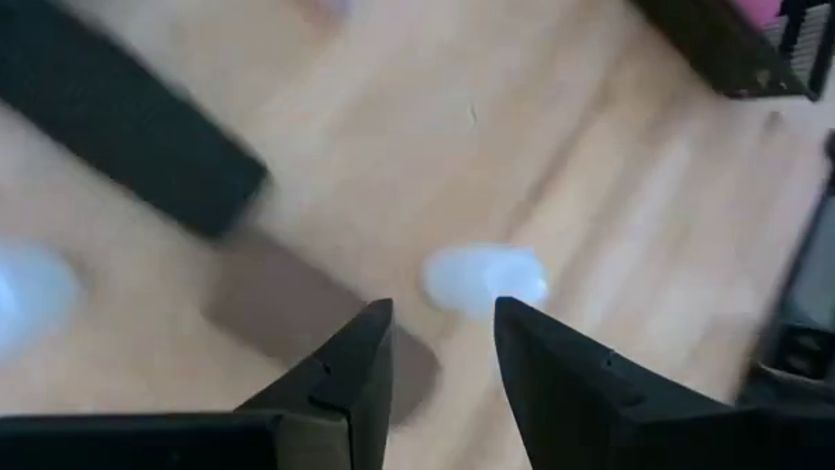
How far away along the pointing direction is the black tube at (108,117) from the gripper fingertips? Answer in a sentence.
Counting only the direction the gripper points, the black tube at (108,117) is ahead of the jaw tips by 77 mm.

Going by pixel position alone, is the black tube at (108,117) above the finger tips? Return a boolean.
True.

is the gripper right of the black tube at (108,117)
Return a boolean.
True

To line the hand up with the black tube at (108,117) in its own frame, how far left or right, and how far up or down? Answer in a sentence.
To line the gripper up with the black tube at (108,117) in its own frame, it should move 122 mm left and 39 mm up.

